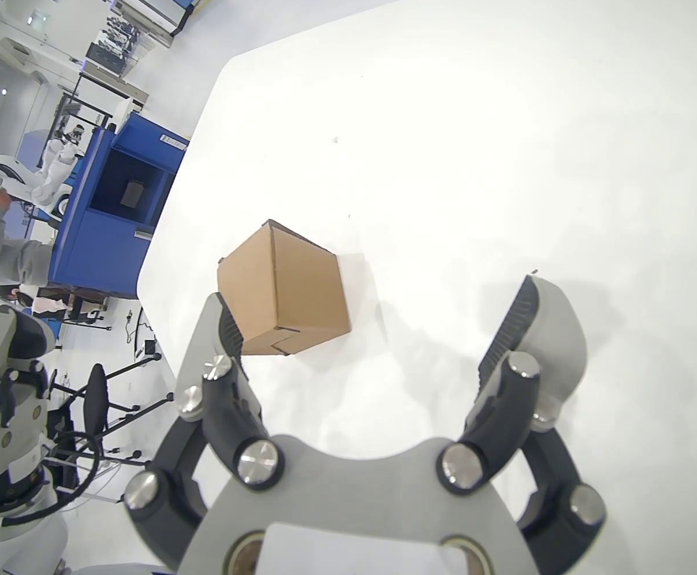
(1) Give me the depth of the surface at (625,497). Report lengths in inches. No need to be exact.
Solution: 5 inches, roughly.
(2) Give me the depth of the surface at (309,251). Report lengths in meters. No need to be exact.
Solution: Roughly 0.25 meters from the viewpoint.
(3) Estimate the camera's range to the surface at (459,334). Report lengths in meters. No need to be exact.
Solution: It's roughly 0.19 meters from the lens.
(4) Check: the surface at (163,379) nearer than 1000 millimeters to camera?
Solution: No
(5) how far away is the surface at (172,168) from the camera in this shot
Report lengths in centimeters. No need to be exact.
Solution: Its depth is about 109 centimeters.
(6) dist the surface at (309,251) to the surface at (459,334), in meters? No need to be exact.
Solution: Best guess: 0.14 meters.
